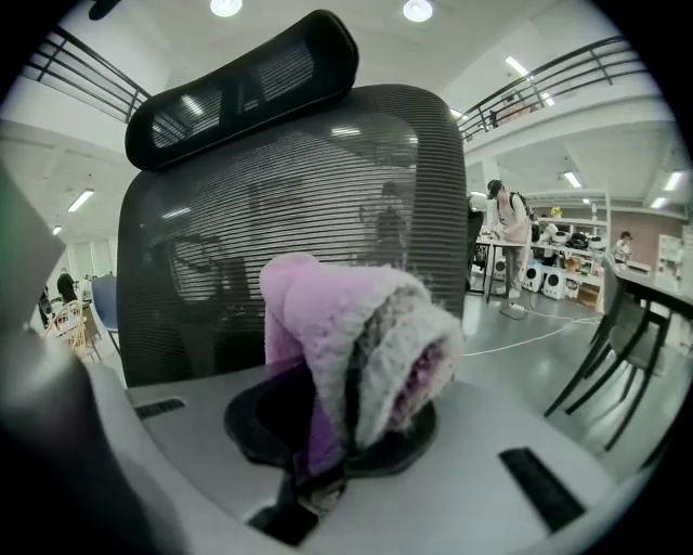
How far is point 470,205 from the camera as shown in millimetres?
985
